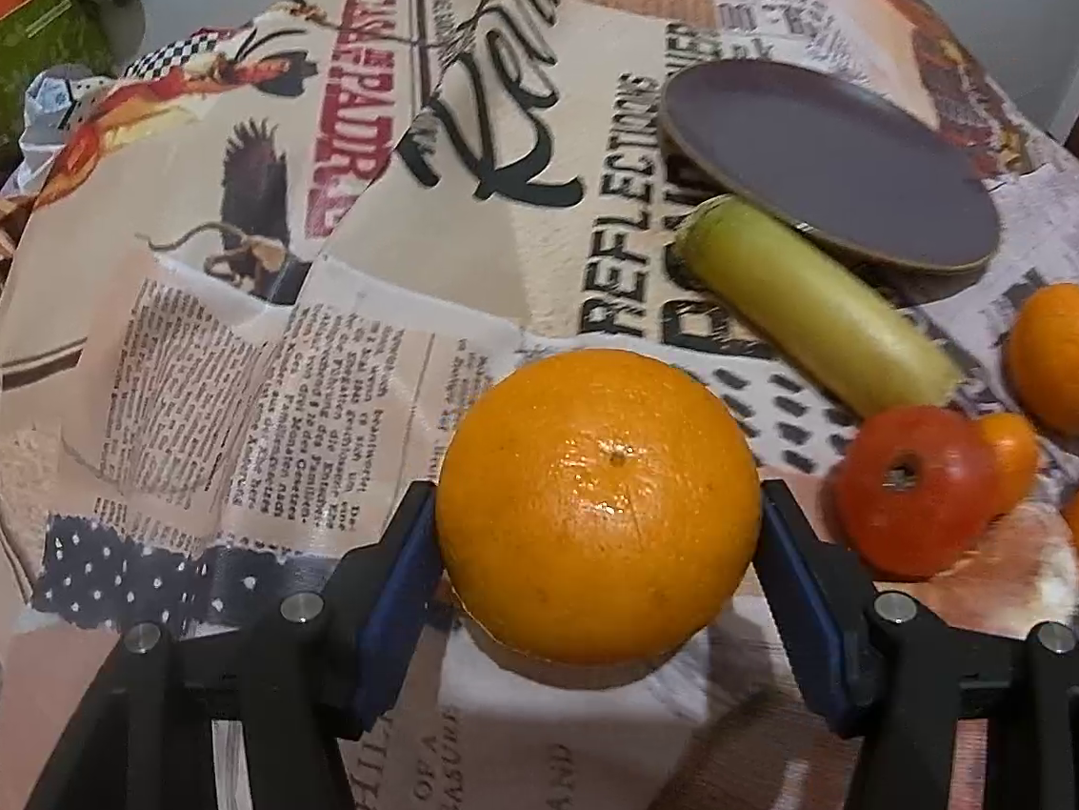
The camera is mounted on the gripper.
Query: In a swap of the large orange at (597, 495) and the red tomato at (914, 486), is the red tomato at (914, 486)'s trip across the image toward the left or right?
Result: left
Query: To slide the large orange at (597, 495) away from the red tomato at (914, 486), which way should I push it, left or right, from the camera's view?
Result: left
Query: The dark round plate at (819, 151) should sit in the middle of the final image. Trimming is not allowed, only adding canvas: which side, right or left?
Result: right
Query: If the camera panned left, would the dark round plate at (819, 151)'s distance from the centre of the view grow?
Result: yes
